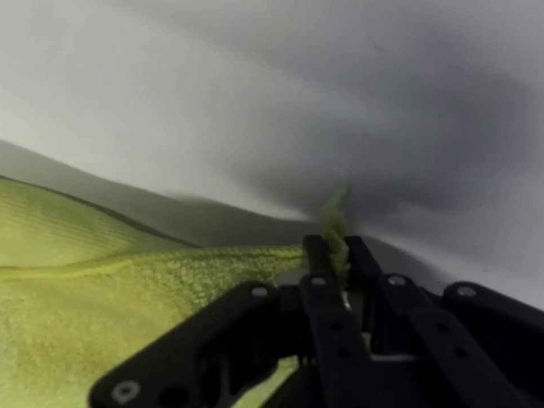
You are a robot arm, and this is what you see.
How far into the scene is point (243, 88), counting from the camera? 0.169m.
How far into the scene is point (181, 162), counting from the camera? 0.177m.
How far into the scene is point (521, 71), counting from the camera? 0.170m.
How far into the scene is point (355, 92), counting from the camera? 0.171m.
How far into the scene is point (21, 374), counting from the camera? 0.177m.
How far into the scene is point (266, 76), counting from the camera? 0.168m.
